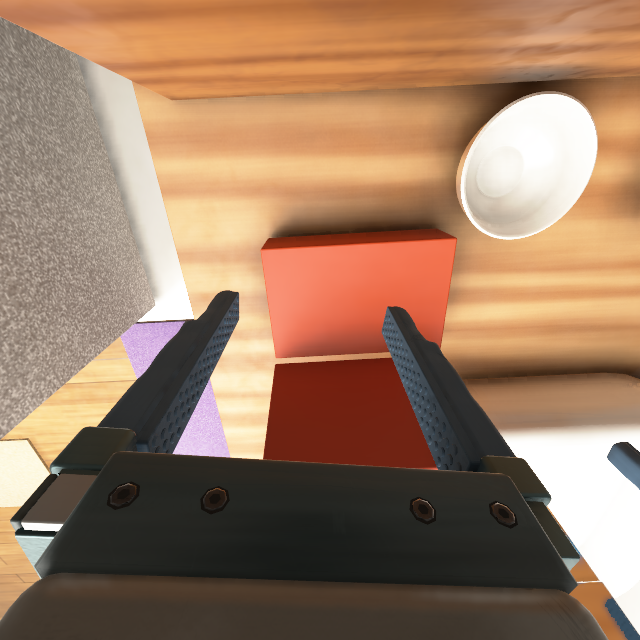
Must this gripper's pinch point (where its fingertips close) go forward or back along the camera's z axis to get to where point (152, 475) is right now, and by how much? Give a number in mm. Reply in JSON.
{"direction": "back", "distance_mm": 114}

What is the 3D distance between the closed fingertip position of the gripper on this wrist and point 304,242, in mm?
138

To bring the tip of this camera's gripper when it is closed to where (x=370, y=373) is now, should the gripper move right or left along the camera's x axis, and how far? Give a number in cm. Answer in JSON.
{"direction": "right", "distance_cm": 5.5}

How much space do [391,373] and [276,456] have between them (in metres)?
0.135

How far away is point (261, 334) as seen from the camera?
369mm

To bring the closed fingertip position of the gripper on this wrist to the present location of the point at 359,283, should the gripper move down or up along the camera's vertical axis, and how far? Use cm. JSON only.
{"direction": "up", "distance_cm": 3.1}

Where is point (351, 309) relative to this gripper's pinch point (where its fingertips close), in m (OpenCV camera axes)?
(0.036, -0.006, 0.133)

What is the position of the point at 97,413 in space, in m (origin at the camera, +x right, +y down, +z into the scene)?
(-1.141, 0.480, 1.538)

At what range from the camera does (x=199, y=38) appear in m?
0.146

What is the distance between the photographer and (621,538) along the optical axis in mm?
467

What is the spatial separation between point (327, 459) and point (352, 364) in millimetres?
105

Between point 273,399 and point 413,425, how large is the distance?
0.126 meters

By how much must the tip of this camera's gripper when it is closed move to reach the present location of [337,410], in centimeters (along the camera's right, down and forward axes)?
(2.0, 8.5, 9.9)

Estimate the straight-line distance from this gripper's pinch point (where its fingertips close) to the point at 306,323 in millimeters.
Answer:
140

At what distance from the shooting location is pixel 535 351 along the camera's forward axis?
0.389 meters

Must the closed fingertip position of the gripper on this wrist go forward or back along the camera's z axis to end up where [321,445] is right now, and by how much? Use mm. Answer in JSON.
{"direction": "forward", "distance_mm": 73}

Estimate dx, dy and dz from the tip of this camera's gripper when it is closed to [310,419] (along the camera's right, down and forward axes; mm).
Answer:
(-4, 91, 93)

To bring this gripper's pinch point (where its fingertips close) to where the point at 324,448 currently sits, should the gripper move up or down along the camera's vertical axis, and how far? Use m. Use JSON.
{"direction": "down", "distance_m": 0.107}

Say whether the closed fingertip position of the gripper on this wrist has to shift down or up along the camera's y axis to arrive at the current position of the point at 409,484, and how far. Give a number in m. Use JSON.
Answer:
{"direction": "down", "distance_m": 0.036}

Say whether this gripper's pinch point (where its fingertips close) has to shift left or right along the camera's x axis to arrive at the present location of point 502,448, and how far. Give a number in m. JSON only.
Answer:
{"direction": "right", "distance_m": 0.054}
